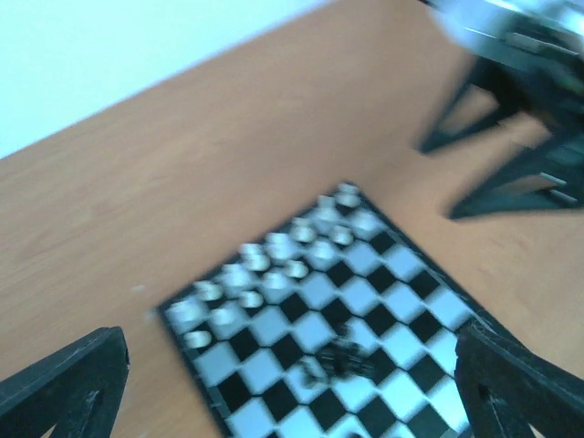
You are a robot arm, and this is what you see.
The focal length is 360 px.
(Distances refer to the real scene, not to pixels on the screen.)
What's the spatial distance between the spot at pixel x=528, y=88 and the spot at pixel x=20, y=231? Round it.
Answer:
Approximately 58 cm
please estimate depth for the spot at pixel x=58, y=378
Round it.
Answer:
Approximately 7 cm
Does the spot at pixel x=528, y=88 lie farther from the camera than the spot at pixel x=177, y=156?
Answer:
No
